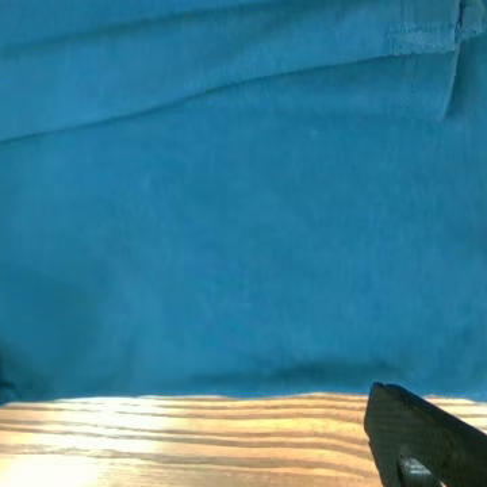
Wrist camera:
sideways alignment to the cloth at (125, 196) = left by 3.7 centimeters
